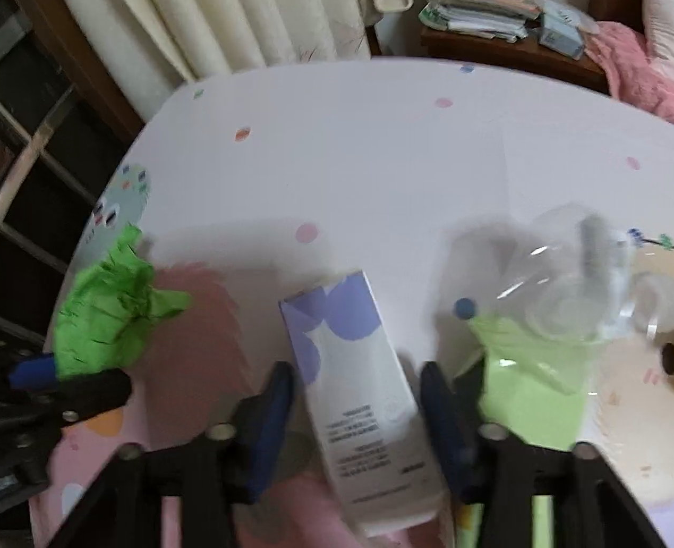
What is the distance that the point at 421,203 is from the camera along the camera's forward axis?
0.544ft

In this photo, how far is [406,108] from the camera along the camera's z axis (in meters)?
0.201

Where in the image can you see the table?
(382, 142)

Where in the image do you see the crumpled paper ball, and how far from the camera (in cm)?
(105, 312), 11.8 cm

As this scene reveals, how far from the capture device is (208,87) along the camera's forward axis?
277 mm

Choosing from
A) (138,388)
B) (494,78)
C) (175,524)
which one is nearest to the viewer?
(175,524)

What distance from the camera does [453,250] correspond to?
151 millimetres

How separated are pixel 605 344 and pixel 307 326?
140 mm

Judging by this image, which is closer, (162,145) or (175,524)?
(175,524)

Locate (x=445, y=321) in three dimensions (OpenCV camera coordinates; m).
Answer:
(0.048, 0.021, 0.138)

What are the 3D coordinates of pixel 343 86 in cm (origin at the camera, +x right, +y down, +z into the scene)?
(0.3, -14.7, 22.5)

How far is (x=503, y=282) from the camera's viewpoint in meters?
0.139

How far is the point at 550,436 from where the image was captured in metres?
0.091

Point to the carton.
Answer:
(355, 397)

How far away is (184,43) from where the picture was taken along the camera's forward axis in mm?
259

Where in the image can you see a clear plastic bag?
[568,286]

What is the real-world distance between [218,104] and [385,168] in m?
0.183

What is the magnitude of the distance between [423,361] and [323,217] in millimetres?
92

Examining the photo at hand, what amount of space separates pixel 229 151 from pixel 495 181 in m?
0.182

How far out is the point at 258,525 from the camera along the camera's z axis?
0.378 feet

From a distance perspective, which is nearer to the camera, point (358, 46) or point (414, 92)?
point (414, 92)
